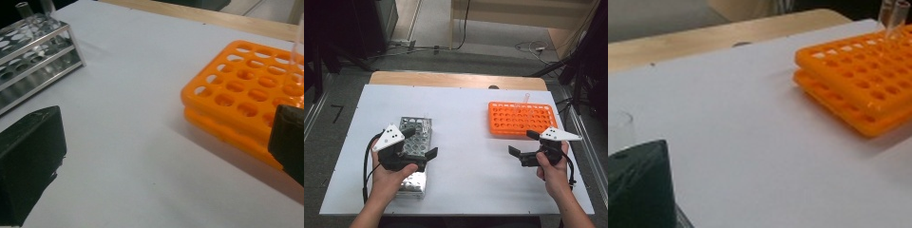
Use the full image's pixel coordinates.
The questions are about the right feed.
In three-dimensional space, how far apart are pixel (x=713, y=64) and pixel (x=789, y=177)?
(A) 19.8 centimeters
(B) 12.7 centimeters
A
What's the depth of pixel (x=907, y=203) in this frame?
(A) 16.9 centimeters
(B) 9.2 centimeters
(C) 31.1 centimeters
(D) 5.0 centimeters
C
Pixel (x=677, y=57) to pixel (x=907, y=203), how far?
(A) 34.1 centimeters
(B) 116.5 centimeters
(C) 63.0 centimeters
A
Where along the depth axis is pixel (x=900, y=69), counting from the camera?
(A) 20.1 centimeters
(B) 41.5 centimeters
B
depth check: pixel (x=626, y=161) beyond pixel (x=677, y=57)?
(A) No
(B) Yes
A
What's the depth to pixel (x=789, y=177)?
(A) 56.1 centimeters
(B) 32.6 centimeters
B
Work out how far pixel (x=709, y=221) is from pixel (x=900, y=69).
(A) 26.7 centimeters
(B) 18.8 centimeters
A
